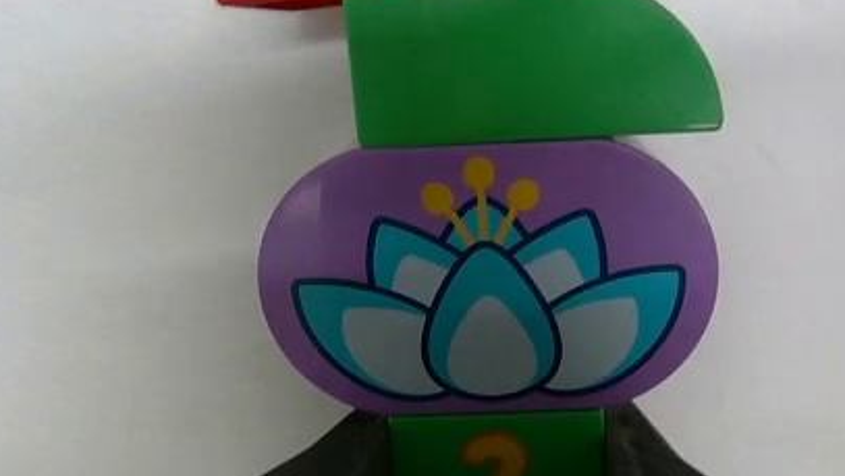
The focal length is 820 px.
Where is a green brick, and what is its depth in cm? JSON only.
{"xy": [470, 470], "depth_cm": 12.7}
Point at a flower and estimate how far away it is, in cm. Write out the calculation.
Location: (482, 310)
Opposite edges: (368, 242), (626, 376)
Span in the image = sqrt((626 - 368)^2 + (376 - 242)^2) = 291 px
Real span ≈ 4.1 cm
Distance from the camera = focal length * real span / span in the image = 820 * 4.1 / 291 = 11.6 cm
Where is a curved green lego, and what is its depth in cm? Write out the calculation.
Location: (542, 59)
Opposite edges: (352, 68), (701, 49)
Span in the image = sqrt((701 - 352)^2 + (68 - 49)^2) = 350 px
Real span ≈ 4.4 cm
Distance from the camera = focal length * real span / span in the image = 820 * 4.4 / 350 = 10.3 cm
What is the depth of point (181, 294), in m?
0.150
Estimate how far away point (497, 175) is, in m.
0.106
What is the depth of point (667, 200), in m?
0.108
